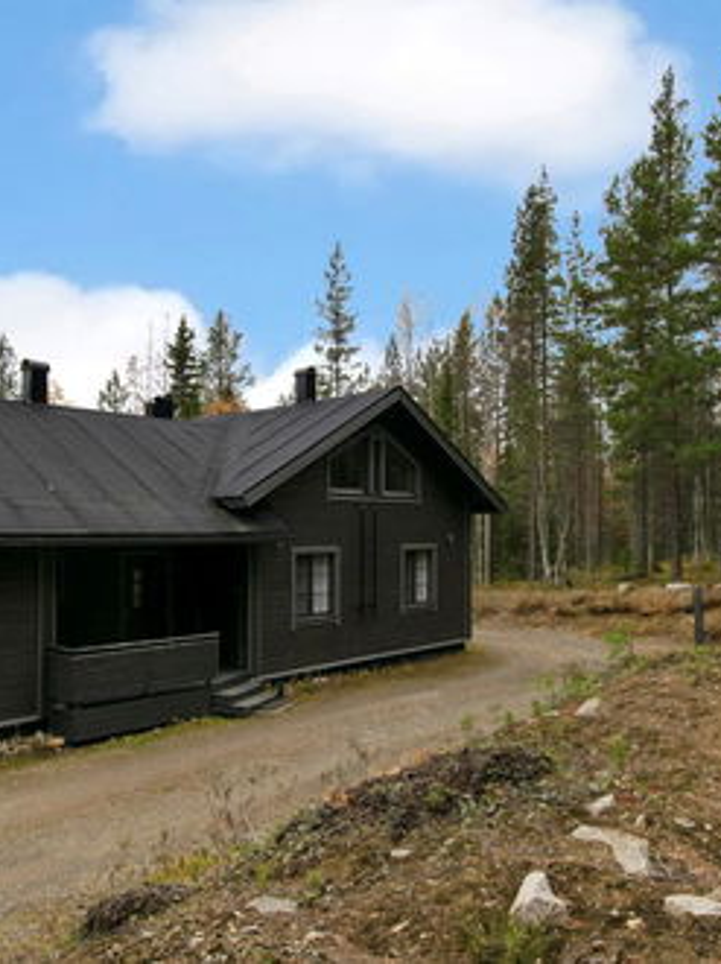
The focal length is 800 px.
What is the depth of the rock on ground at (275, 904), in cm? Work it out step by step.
Endpoints: (246, 905), (298, 908)
Actual size ≈ 29.2 cm
Size in the image = √((298 − 246)² + (908 − 905)²) = 52 px
Depth = focal length × actual size / size in the image = 800 × 29.2 / 52 = 449.2 cm
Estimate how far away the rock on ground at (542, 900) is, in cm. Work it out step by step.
Endpoints: (510, 906), (568, 905)
Actual size ≈ 27.8 cm
Size in the image = √((568 − 510)² + (906 − 905)²) = 58 px
Depth = focal length × actual size / size in the image = 800 × 27.8 / 58 = 383.4 cm
